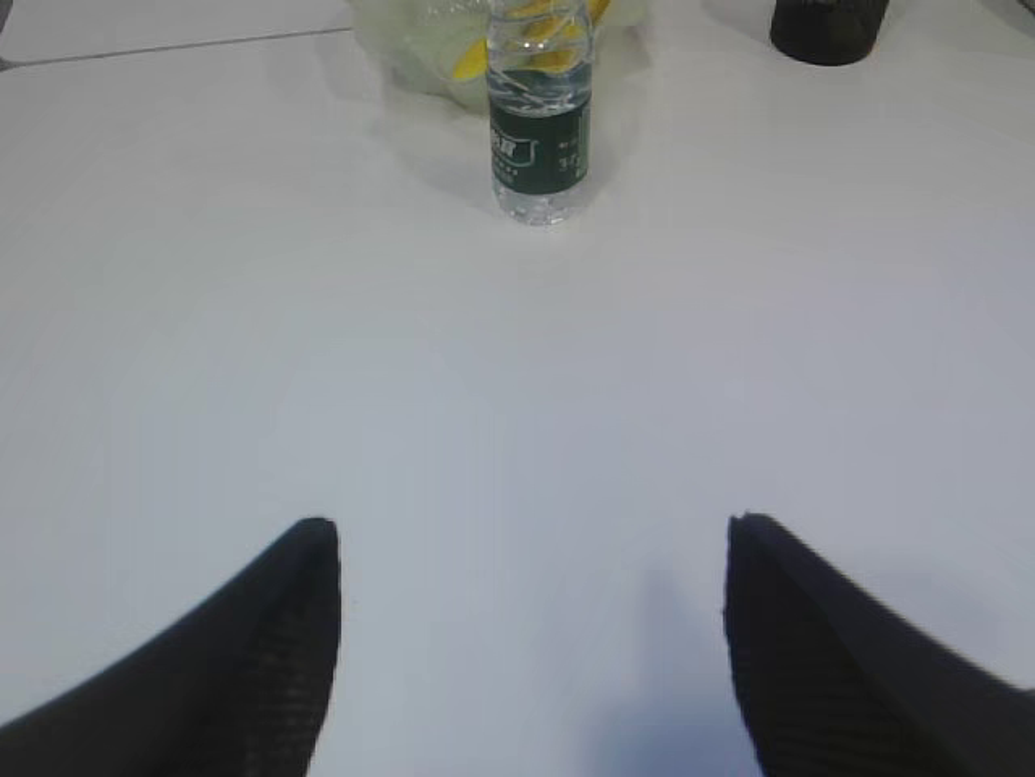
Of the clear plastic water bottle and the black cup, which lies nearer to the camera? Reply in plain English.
It looks like the clear plastic water bottle is nearer.
